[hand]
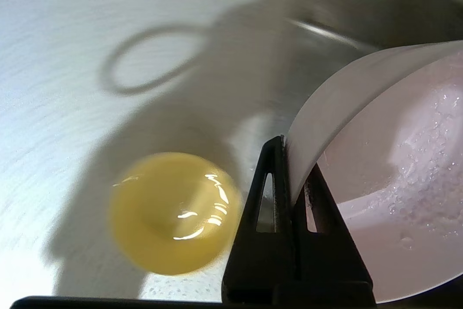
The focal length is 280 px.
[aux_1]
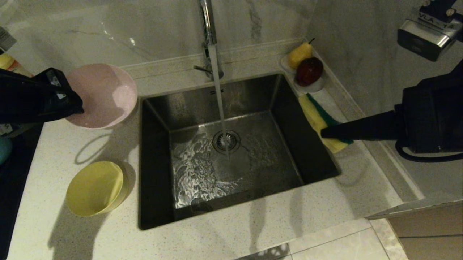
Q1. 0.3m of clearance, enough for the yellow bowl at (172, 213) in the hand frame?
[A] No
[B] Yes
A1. B

